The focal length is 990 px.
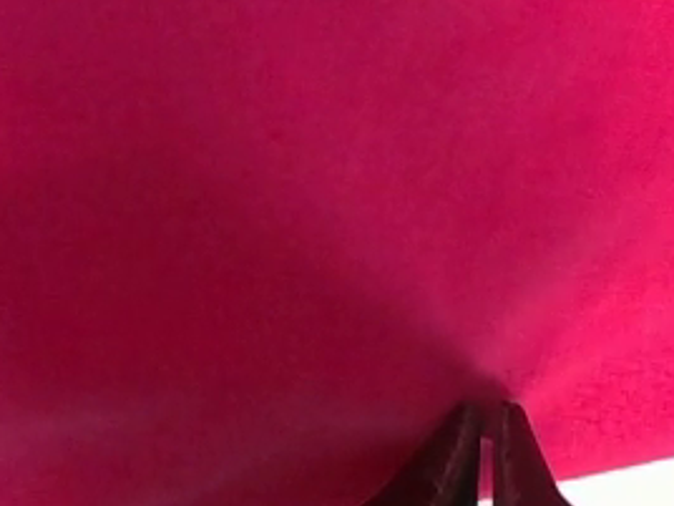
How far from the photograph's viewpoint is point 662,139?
0.416 feet

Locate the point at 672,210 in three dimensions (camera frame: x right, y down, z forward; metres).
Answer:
(0.047, -0.006, 0.134)

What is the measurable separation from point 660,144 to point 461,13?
3.6cm

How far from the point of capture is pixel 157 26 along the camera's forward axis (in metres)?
0.100

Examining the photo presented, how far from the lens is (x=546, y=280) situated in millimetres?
133

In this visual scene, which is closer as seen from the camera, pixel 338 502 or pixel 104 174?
pixel 104 174

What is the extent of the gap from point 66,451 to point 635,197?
7.8cm

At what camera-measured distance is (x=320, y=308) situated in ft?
0.405

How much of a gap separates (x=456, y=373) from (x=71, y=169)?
0.193 ft

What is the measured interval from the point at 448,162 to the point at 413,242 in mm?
11

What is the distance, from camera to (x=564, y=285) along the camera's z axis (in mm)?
134

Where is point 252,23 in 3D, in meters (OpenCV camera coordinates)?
(-0.008, -0.023, 0.103)

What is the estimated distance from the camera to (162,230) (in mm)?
112

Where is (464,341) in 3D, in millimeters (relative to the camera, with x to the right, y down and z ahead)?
(18, 12, 135)

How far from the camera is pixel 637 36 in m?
0.118

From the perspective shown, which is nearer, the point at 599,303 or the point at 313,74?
the point at 313,74

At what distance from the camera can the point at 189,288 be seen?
0.381ft

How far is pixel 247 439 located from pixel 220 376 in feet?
0.035

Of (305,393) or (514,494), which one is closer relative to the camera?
(514,494)

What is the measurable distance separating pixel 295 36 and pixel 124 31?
0.054ft

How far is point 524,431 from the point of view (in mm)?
127
